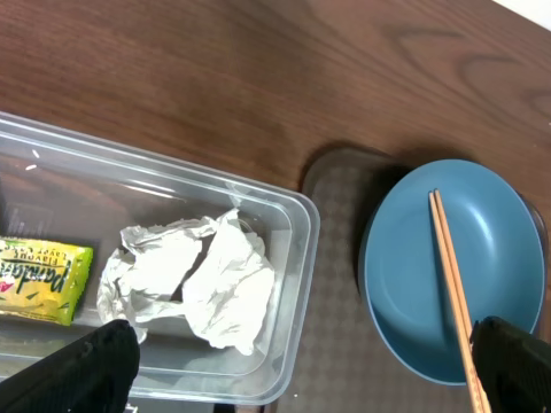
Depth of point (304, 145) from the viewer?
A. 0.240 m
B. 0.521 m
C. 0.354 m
C

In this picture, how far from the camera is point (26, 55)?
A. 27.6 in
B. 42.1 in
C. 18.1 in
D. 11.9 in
D

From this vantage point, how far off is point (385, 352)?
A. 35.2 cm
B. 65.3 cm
A

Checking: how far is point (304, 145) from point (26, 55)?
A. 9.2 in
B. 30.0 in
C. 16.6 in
A

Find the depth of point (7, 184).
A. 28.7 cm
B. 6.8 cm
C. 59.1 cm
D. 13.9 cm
A

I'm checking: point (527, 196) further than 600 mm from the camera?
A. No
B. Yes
A

